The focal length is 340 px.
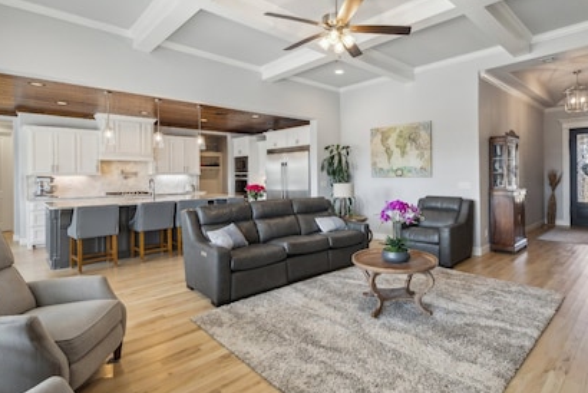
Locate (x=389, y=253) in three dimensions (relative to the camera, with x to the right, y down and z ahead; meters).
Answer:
(0.91, 0.51, 3.09)

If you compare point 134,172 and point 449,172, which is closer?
point 449,172

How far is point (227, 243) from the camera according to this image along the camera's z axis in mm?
3702

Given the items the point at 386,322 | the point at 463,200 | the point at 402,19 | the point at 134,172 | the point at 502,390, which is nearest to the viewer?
the point at 502,390

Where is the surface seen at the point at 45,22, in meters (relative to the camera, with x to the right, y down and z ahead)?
(-2.63, -1.90, 3.92)

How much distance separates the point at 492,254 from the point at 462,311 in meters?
2.55

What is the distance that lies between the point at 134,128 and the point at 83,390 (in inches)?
224

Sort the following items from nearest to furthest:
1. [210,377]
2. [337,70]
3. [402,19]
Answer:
1. [210,377]
2. [402,19]
3. [337,70]

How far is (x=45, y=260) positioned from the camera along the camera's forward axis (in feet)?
19.7

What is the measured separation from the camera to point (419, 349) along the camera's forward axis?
2.43 meters

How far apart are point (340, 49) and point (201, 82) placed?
260cm

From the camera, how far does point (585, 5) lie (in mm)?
3160

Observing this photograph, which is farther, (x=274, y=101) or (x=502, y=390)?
(x=274, y=101)

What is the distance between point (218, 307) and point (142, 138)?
194 inches

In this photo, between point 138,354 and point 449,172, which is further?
point 449,172

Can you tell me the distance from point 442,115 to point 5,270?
545 centimetres

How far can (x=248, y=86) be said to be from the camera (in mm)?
5648

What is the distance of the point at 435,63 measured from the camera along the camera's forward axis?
5225 millimetres

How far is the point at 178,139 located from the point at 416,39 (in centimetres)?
620

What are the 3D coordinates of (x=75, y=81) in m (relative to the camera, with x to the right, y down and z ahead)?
(-2.47, -1.36, 4.19)

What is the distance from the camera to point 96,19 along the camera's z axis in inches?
160

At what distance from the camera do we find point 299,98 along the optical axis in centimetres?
633

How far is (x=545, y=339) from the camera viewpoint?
8.10 feet
